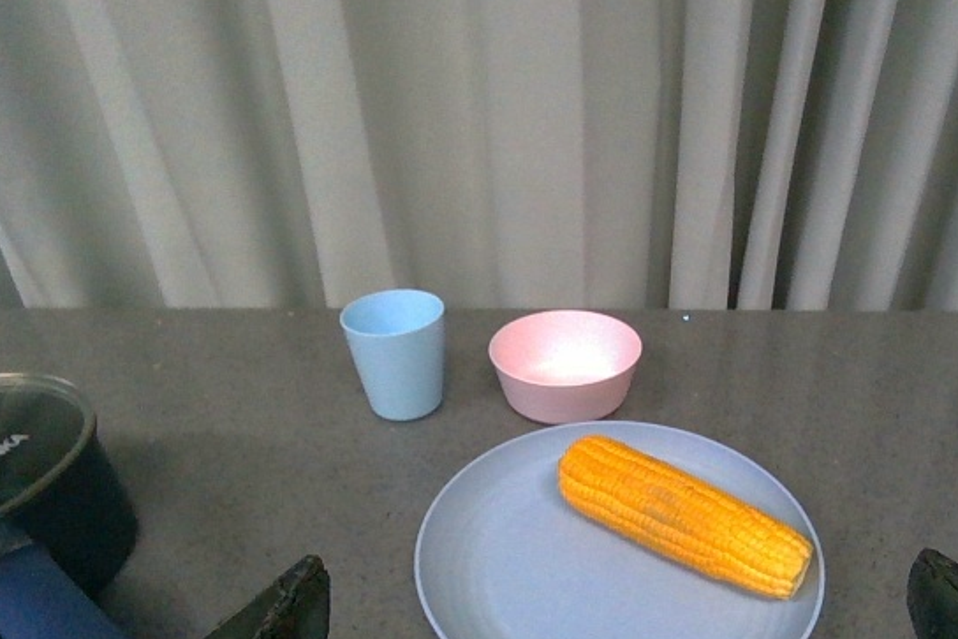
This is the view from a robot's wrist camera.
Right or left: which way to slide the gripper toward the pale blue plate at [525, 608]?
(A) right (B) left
(B)
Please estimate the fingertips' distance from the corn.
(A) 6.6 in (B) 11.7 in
(B)
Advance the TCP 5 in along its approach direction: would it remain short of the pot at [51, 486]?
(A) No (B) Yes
(B)
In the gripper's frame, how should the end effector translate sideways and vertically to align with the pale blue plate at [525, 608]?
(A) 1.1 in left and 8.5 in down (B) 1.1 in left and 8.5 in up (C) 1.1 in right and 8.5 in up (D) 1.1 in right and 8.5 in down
(A)
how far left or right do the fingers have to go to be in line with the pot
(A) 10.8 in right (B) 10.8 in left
(B)
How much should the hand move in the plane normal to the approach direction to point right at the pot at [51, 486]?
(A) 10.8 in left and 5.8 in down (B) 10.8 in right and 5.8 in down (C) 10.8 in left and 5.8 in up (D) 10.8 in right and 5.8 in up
(A)
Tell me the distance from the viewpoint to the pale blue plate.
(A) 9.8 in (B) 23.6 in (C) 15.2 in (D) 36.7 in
(C)
